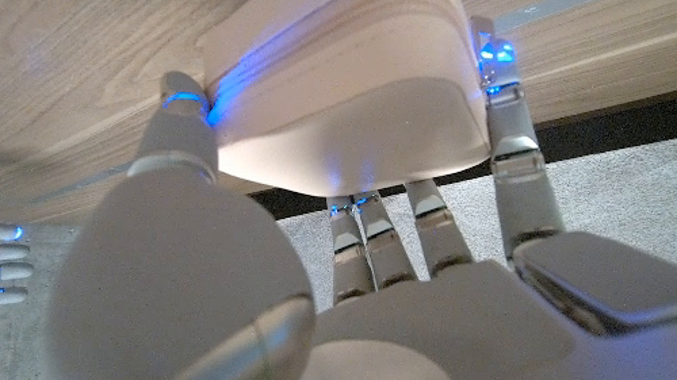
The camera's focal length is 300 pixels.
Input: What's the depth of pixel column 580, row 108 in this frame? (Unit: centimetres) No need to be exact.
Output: Pixel column 580, row 108 sits about 39 centimetres away.
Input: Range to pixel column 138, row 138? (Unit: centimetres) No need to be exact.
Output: The camera is 33 centimetres from pixel column 138, row 138.
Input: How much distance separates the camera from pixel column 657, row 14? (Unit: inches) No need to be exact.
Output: 9 inches, roughly.
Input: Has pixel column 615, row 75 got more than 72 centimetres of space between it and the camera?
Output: No
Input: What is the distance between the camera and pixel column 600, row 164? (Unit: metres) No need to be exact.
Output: It's roughly 0.36 metres from the lens.
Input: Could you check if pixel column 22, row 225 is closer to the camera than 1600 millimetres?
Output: Yes
